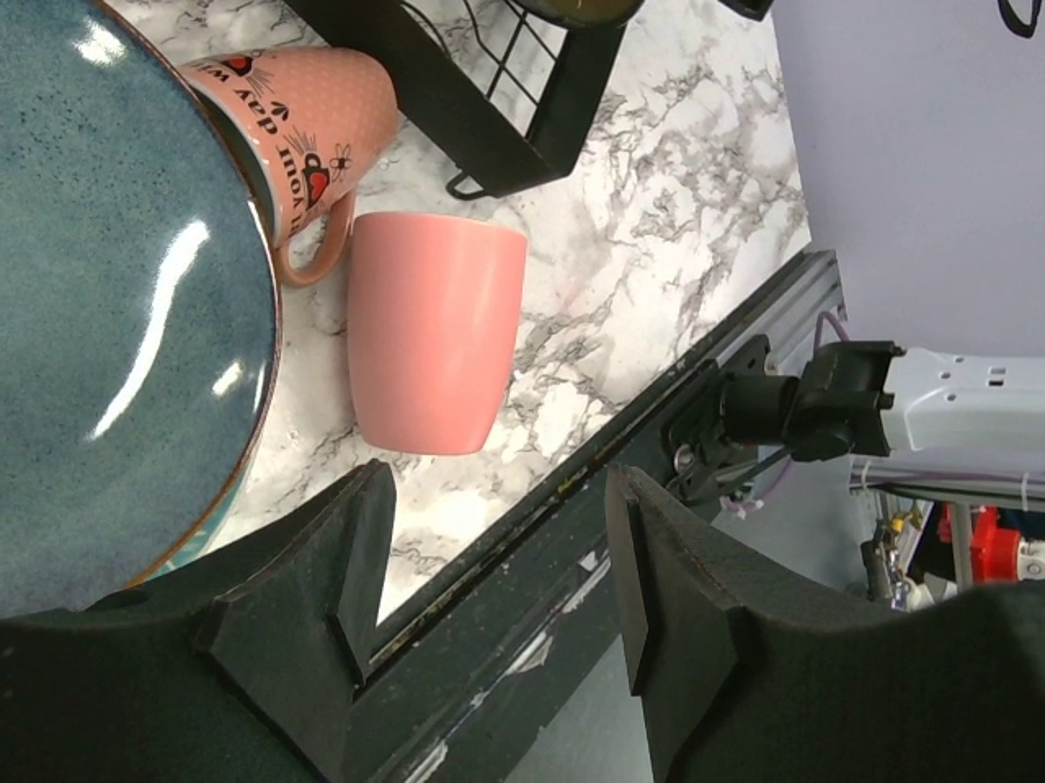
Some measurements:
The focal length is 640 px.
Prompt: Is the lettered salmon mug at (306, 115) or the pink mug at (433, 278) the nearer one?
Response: The lettered salmon mug.

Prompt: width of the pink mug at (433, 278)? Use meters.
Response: About 0.077 m.

